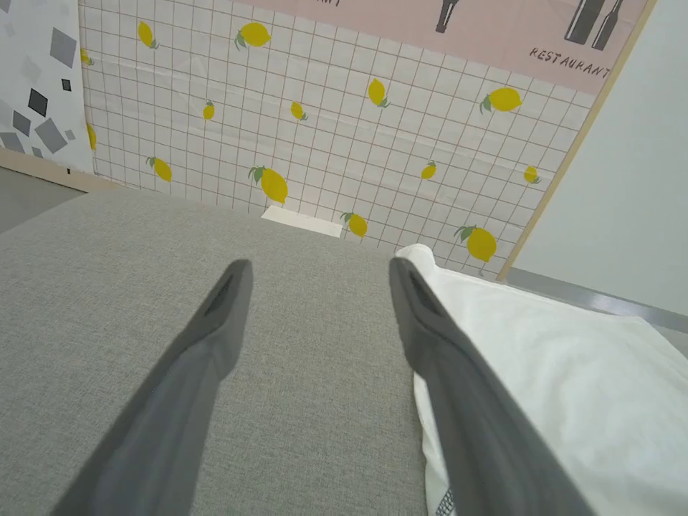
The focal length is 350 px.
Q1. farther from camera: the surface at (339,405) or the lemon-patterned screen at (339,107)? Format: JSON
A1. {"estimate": "lemon-patterned screen at (339,107)"}

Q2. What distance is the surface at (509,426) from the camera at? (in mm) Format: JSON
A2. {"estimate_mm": 65}

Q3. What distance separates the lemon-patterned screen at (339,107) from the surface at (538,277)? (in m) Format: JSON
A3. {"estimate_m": 0.866}

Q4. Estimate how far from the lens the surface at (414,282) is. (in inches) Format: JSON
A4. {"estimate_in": 4.0}

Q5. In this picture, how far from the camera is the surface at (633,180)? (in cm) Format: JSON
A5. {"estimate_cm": 102.9}

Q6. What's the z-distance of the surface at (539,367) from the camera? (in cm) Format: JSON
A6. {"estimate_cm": 34.6}

